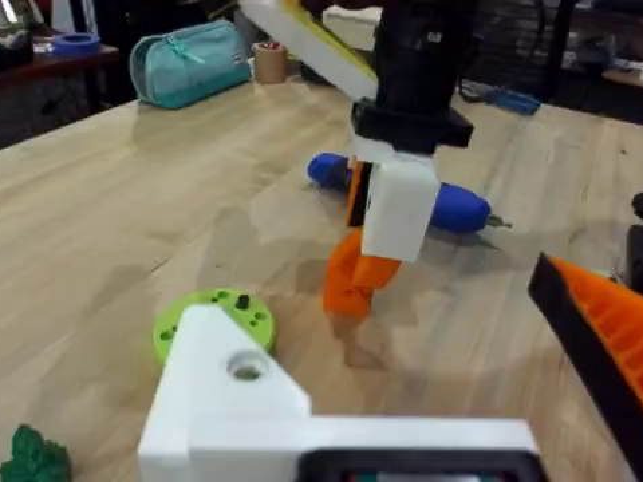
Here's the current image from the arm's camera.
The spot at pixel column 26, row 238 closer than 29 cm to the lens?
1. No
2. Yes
1.
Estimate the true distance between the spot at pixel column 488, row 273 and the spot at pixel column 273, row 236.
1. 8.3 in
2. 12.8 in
1.
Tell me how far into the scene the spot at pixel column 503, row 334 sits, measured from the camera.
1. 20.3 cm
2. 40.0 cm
2.
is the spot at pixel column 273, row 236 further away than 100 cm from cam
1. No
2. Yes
1.
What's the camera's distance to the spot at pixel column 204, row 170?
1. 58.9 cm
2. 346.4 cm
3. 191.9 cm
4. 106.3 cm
1.
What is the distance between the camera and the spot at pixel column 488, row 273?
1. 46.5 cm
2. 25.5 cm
1.
